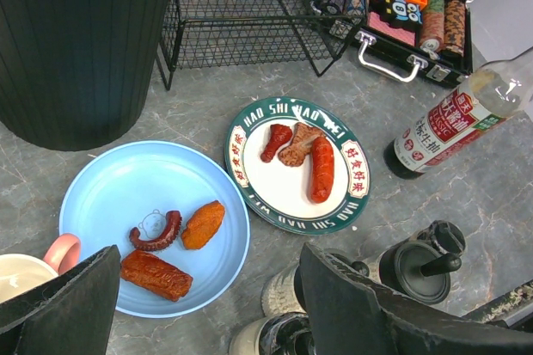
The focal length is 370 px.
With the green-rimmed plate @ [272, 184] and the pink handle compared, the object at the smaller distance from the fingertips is the pink handle.
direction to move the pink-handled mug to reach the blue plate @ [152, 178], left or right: right
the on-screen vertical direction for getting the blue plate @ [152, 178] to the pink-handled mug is down
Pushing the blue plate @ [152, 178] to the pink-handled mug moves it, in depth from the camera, closer
